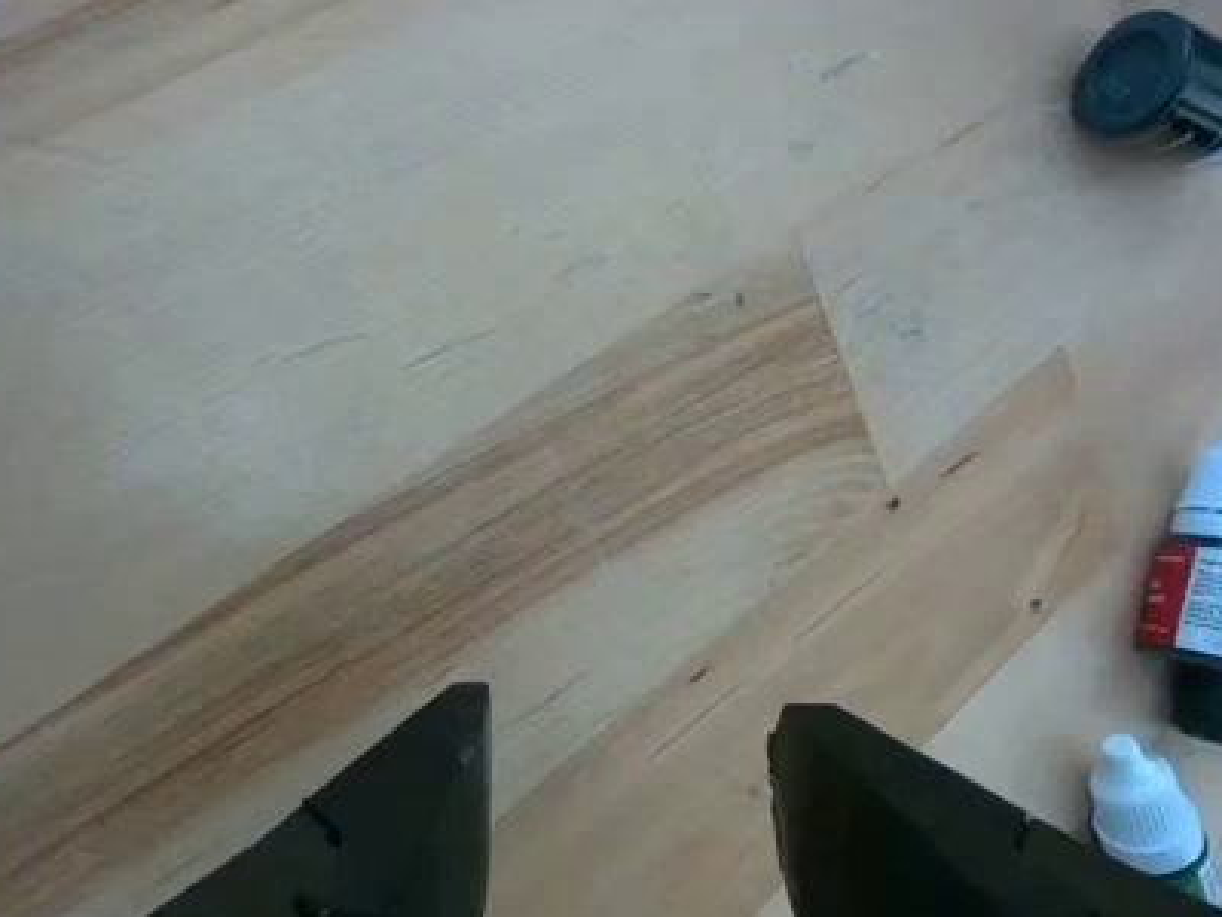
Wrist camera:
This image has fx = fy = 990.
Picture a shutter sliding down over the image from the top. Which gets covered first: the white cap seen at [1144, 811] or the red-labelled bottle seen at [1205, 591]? the red-labelled bottle
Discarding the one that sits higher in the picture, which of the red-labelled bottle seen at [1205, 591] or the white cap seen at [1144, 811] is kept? the white cap
